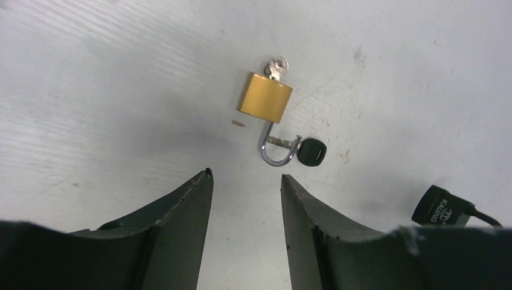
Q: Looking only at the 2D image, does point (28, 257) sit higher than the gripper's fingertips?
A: no
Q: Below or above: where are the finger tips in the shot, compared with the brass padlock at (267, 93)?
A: below
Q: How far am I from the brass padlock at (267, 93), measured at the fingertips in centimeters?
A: around 7.9 cm
